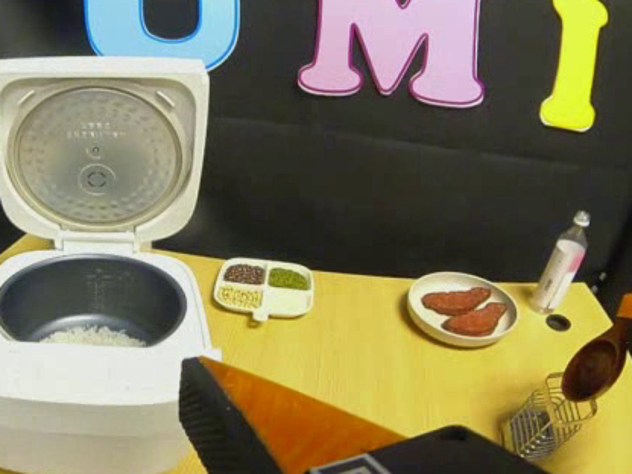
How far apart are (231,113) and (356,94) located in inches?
8.92

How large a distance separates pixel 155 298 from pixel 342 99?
504 mm

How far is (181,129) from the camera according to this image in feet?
1.584

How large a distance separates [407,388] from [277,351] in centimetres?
20.7

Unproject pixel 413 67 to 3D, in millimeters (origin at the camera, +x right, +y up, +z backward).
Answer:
(200, 314, -823)

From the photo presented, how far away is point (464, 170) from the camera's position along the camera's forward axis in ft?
3.047

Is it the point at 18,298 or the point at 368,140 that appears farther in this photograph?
the point at 368,140

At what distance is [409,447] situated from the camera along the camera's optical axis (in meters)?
0.101

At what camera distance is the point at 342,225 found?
93.7 centimetres

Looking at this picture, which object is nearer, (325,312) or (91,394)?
(91,394)

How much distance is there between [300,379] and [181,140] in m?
0.384

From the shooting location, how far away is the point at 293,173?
87.7 cm

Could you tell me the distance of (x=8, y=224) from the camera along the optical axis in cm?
85.7

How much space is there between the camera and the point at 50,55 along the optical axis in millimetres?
711

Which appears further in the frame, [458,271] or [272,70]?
[458,271]

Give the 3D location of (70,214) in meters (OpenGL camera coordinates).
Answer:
(-0.287, 0.026, -0.518)

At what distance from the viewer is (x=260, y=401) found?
0.438 feet

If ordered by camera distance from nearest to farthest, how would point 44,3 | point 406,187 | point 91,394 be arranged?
point 91,394
point 44,3
point 406,187

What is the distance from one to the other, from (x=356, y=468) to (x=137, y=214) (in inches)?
20.23

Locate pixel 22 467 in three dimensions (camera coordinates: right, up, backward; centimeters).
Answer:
(-22.8, -25.9, -35.0)

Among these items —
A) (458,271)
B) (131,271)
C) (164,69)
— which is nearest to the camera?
(164,69)

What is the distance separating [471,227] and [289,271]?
40.5 centimetres

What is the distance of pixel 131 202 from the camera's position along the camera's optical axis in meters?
0.535
